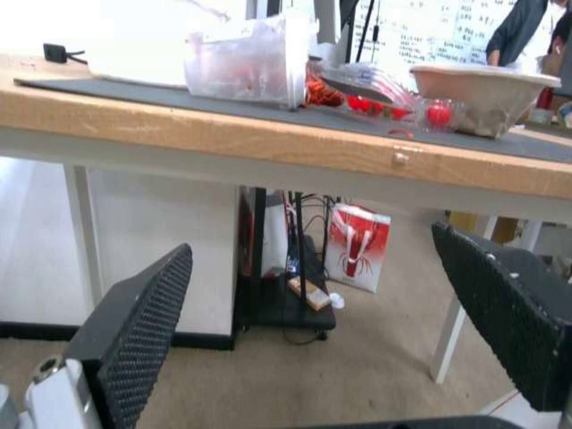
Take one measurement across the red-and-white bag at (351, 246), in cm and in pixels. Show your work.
True span ≈ 28.6 cm
Opposite edges: (328, 241), (384, 253)
Apparent span = √((384 − 328)² + (253 − 241)²) = 57 px
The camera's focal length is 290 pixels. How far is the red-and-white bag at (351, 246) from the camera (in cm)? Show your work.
Depth = focal length × true span / apparent span = 290 × 28.6 / 57 = 145.5 cm
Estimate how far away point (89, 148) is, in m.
0.24
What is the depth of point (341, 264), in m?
1.52
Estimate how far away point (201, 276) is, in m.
1.00
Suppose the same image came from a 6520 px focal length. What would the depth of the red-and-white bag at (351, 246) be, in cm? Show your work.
Depth = focal length × true span / apparent span = 6520 × 28.6 / 57 = 3271.4 cm
